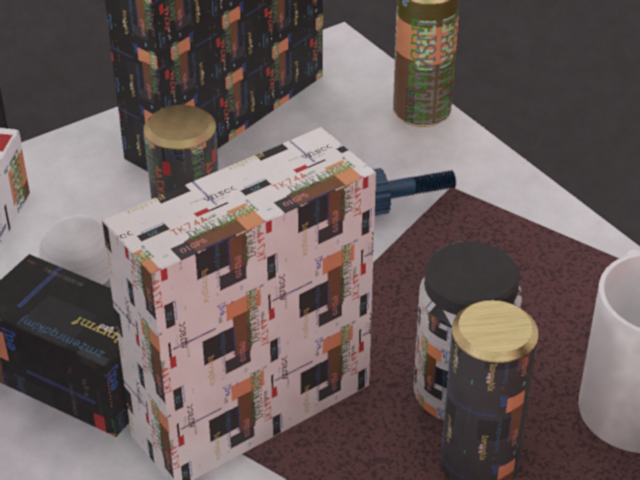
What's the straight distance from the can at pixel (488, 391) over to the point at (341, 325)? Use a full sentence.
Taking depth into account, the can at pixel (488, 391) and the point at (341, 325) are 12.7 cm apart.

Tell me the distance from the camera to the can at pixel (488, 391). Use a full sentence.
The range from the camera to the can at pixel (488, 391) is 84.3 cm.

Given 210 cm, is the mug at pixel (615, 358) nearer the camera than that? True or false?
true

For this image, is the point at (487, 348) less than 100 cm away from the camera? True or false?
true

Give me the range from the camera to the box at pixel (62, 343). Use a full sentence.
Seen from the camera, the box at pixel (62, 343) lies at a depth of 92.3 cm.

